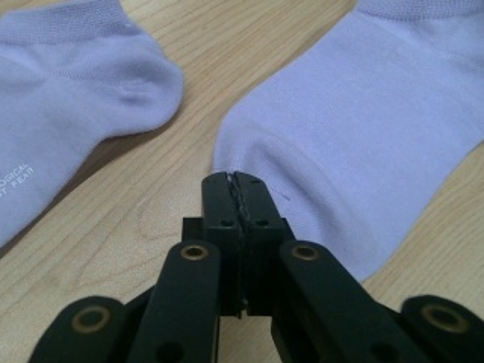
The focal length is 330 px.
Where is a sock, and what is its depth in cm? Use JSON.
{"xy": [360, 124], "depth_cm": 13.4}
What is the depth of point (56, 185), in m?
0.126
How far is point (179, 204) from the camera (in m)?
0.130
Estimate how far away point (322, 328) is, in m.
0.053
